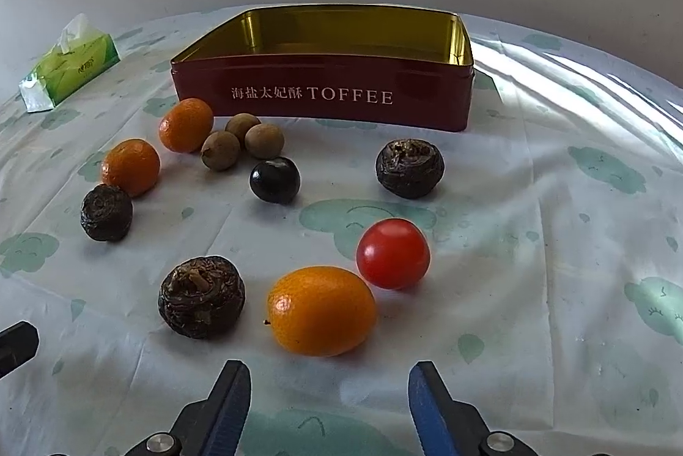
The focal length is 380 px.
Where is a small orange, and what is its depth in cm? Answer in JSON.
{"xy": [132, 168], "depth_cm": 20.5}
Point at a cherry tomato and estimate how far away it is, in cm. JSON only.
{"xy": [393, 251], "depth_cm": 14.9}
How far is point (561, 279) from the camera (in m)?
0.16
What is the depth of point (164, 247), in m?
0.19
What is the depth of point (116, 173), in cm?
20.3
